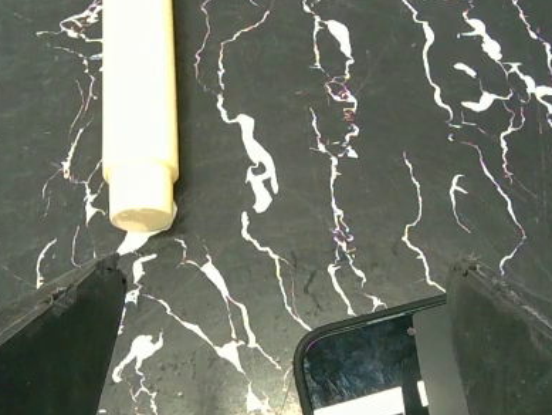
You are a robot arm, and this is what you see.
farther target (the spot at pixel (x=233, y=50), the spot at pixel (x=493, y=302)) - The spot at pixel (x=233, y=50)
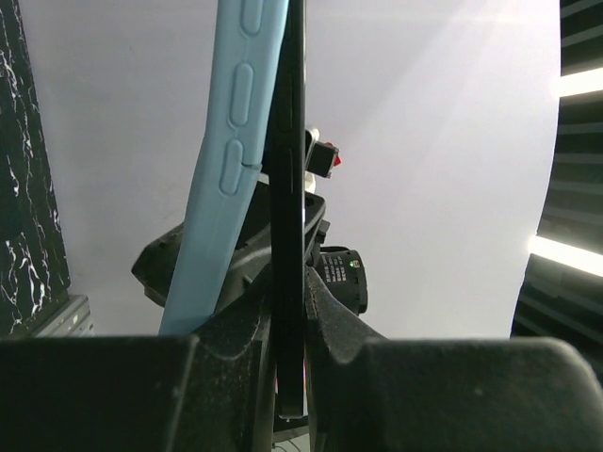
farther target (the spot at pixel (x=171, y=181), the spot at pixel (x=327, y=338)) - The spot at pixel (x=171, y=181)
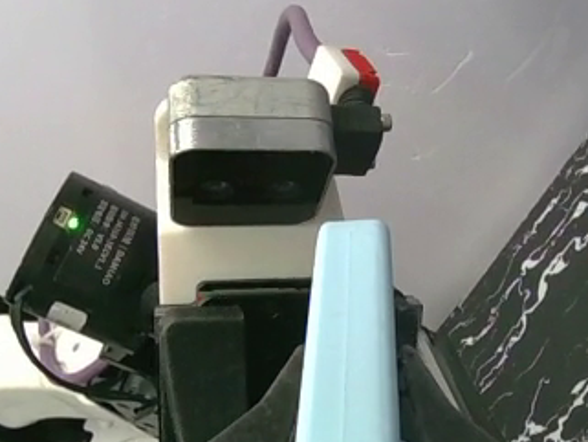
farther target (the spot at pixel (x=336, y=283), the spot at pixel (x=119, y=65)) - The spot at pixel (x=119, y=65)
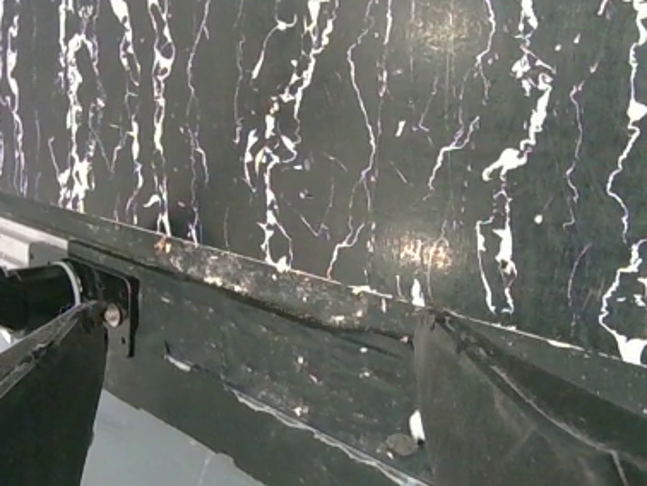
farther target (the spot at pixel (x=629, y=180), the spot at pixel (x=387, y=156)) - The spot at pixel (x=387, y=156)
